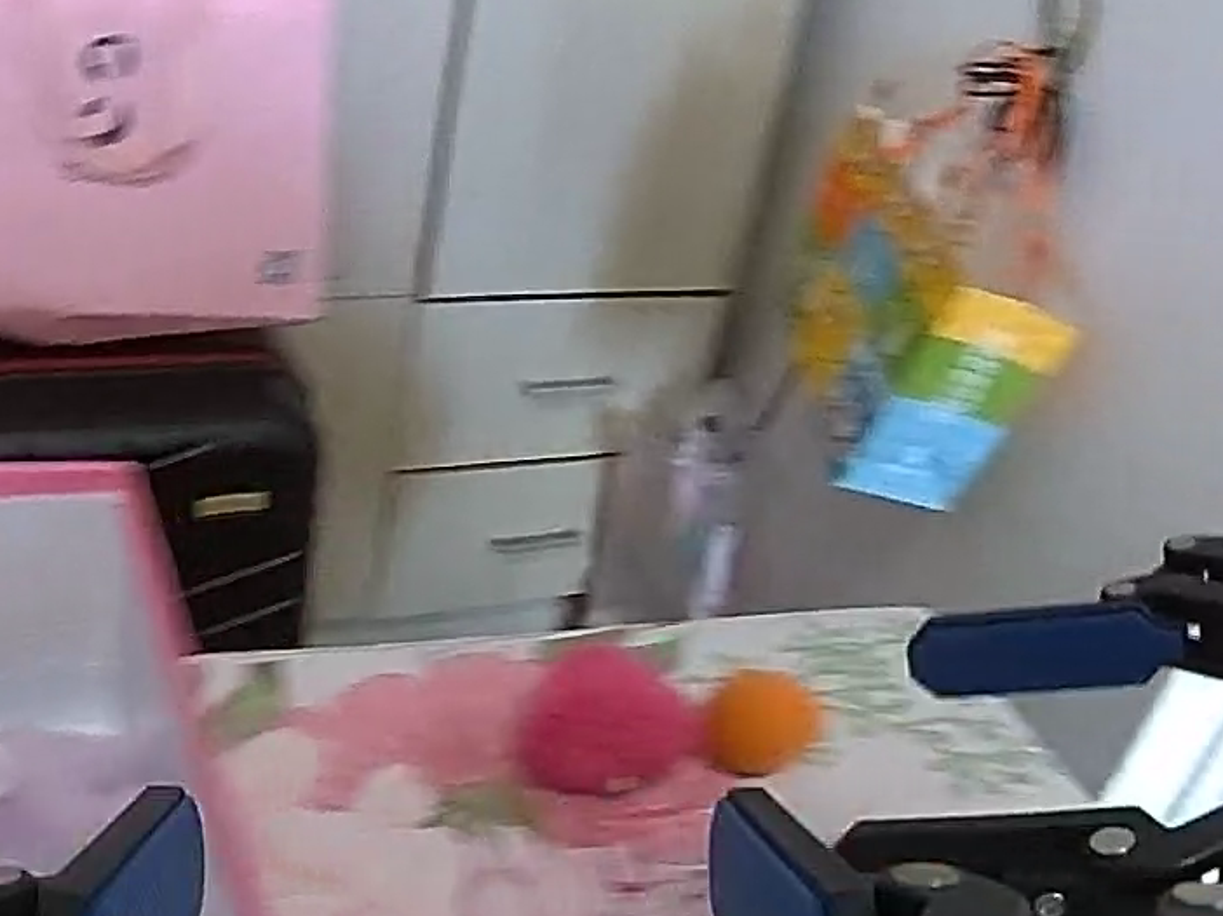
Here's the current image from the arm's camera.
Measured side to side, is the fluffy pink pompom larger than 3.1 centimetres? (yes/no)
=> yes
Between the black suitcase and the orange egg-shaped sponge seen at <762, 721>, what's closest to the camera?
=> the orange egg-shaped sponge
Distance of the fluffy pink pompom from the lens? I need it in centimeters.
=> approx. 45.9 centimetres
